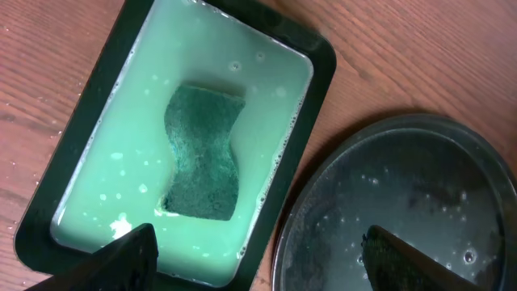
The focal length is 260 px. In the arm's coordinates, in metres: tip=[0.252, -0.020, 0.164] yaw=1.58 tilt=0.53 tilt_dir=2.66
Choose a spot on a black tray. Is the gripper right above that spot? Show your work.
Black tray: pixel (49, 258)
Where the gripper would land: (215, 184)
Error right in the image ≈ -0.132 m
Error up in the image ≈ -0.058 m
Image right, in the arm's axes = (cos(yaw), sin(yaw)) = (cos(1.58), sin(1.58)) = (-0.009, 1.000)
Image up, in the arm's axes = (-sin(yaw), cos(yaw)) = (-1.000, -0.009)
Move = error right · image right + error up · image up = -0.132 · (-0.009, 1.000) + (-0.058) · (-1.000, -0.009) = (0.059, -0.131) m
Goal = tip + move = (0.252, -0.020) + (0.059, -0.131) = (0.311, -0.151) m
Length of the move = √(0.059² + (-0.131)²) = 0.144 m
Lined up (within 0.02 m)? 0.144 ≥ 0.02, so no
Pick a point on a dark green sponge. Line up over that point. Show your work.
Dark green sponge: pixel (203, 110)
Where the gripper would land: (215, 184)
Error right in the image ≈ -0.010 m
Error up in the image ≈ 0.066 m
Image right, in the arm's axes = (cos(yaw), sin(yaw)) = (cos(1.58), sin(1.58)) = (-0.009, 1.000)
Image up, in the arm's axes = (-sin(yaw), cos(yaw)) = (-1.000, -0.009)
Move = error right · image right + error up · image up = -0.010 · (-0.009, 1.000) + 0.066 · (-1.000, -0.009) = (-0.066, -0.011) m
Goal = tip + move = (0.252, -0.020) + (-0.066, -0.011) = (0.186, -0.031) m
Length of the move = √((-0.066)² + (-0.011)²) = 0.067 m
Lined up before moving (within 0.02 m)? 0.067 ≥ 0.02, so no
